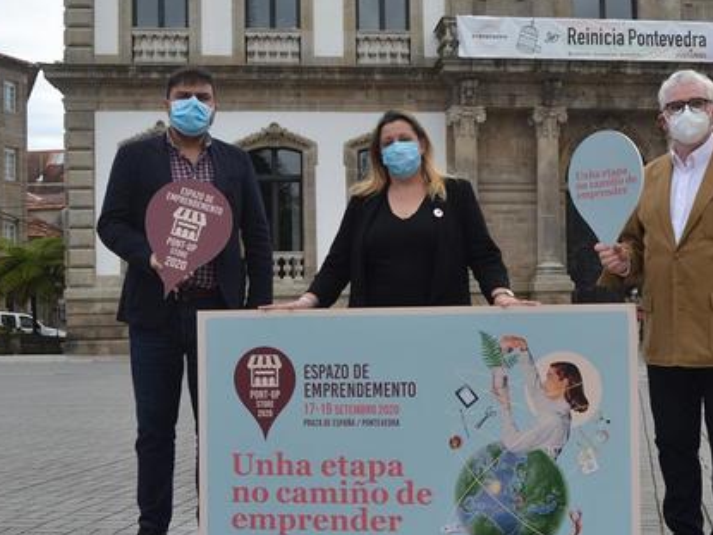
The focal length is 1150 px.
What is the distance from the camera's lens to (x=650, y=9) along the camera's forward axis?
2670cm

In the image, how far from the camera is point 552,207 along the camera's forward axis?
83.6 feet

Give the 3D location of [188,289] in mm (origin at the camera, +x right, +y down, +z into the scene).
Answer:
(-786, 106, 5455)

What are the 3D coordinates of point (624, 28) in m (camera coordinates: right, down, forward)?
(5.91, -5.28, 25.04)

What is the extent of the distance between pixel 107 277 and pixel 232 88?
506 centimetres

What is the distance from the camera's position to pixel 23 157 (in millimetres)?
64305

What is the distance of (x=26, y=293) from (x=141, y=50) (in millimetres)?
8114

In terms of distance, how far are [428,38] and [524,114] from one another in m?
2.83

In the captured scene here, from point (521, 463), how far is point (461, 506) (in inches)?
12.2

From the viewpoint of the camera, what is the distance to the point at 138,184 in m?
5.58

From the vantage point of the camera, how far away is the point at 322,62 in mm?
26379

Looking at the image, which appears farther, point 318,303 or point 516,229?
point 516,229

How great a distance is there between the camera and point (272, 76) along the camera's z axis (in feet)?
85.2

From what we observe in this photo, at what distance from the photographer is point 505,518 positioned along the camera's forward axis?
4625mm

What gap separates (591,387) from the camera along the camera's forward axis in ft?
15.0

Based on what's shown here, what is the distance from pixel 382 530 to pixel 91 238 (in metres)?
22.2

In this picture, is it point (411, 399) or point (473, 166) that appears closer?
point (411, 399)

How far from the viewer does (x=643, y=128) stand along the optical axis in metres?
26.0

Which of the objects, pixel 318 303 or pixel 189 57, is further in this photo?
pixel 189 57

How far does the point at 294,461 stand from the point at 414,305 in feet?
2.94

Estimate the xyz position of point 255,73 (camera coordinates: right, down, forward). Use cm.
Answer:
(-224, -433, 2591)
